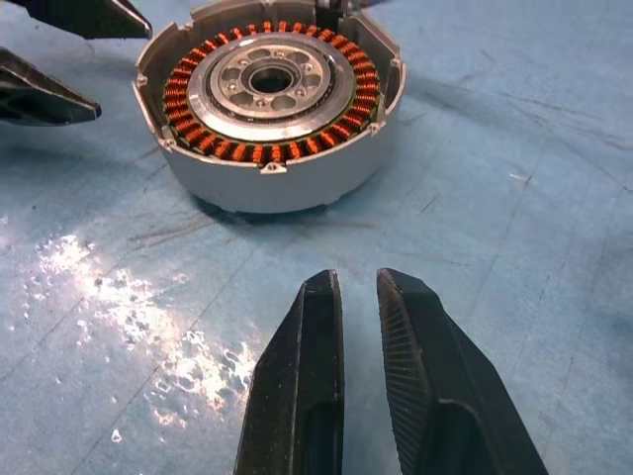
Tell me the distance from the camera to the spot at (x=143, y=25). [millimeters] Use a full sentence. Measured from the camera, the spot at (x=143, y=25) is 158 millimetres away.
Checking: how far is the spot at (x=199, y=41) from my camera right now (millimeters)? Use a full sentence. Seen from the camera, the spot at (x=199, y=41) lies at a depth of 154 millimetres.
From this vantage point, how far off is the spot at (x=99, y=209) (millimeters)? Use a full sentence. Relative to the camera, the spot at (x=99, y=209) sits at a depth of 138 millimetres.
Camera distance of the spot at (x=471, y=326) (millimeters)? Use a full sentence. Judging by eye, the spot at (x=471, y=326) is 117 millimetres from the camera.
